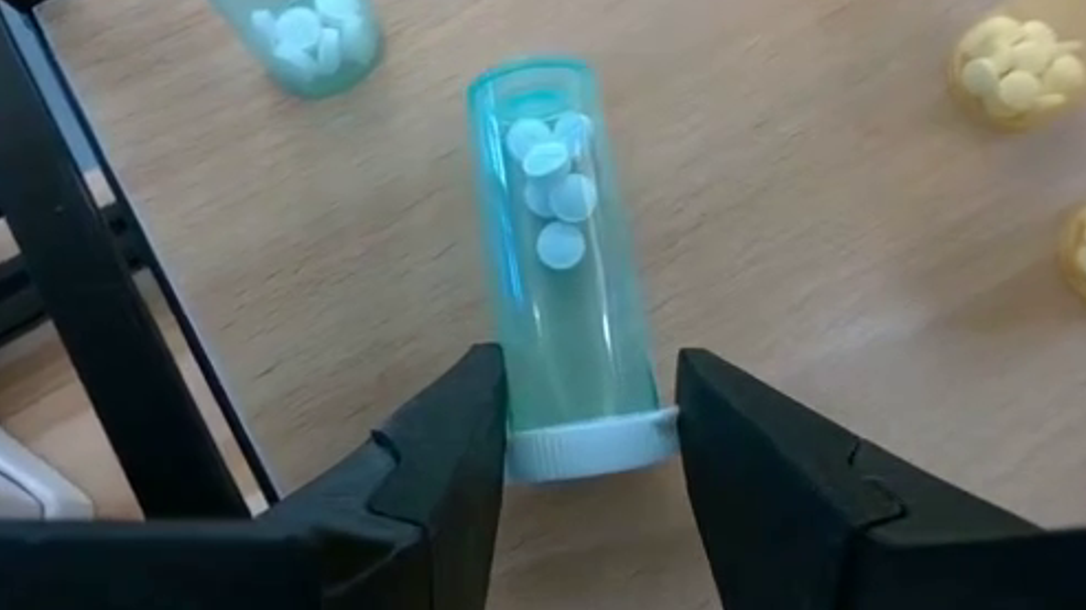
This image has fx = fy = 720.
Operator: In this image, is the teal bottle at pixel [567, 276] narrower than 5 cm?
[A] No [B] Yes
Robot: [B] Yes
